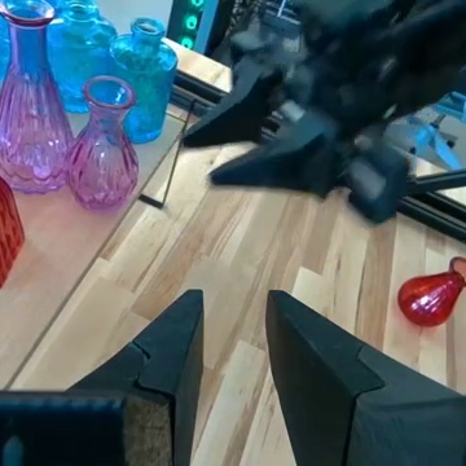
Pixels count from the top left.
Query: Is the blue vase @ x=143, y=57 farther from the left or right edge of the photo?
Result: right
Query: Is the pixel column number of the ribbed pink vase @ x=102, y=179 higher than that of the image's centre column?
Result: no
